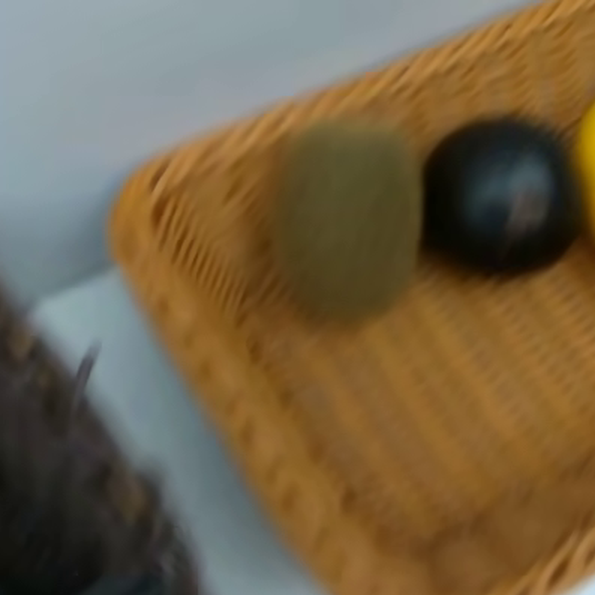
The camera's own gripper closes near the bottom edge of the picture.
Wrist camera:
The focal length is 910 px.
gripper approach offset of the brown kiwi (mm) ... 219
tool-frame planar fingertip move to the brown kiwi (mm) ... left 19 and up 0
